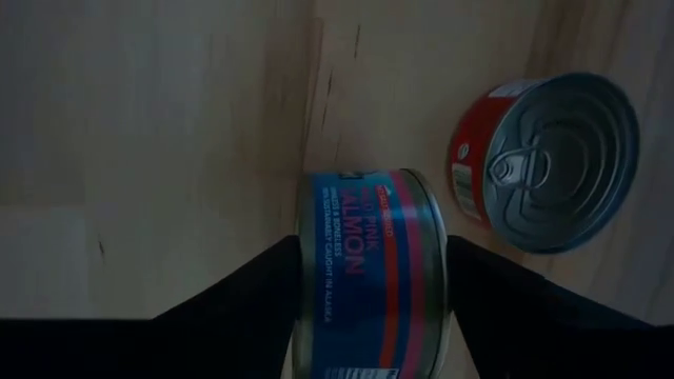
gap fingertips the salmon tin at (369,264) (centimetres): 1.2
